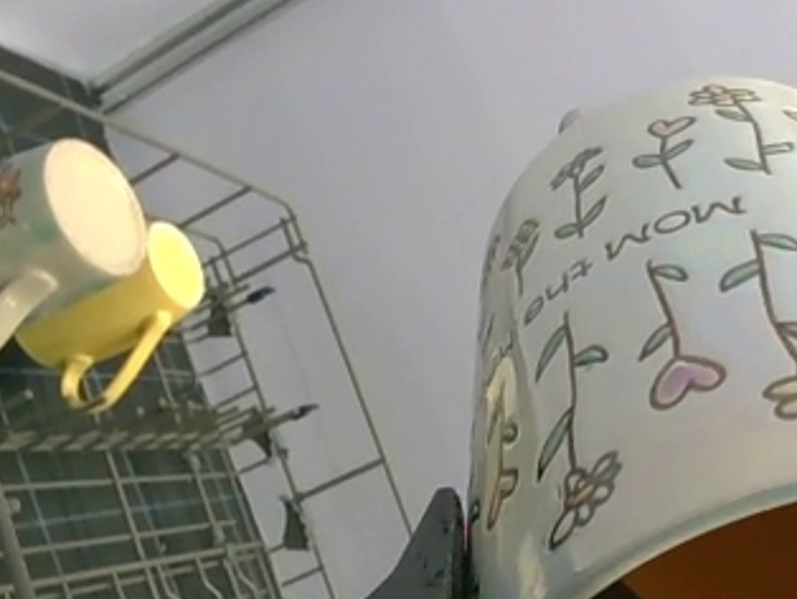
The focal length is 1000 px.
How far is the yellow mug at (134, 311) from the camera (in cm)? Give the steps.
Real size ≈ 11.1 cm
Edges: (63, 370), (199, 259)
Apparent size = √((199 − 63)² + (370 − 259)²) = 176 px
Distance from the camera = focal length × real size / apparent size = 1000 × 11.1 / 176 = 63.1 cm
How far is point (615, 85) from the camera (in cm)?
84.8
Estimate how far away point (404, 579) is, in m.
0.112
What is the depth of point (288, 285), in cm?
92.9
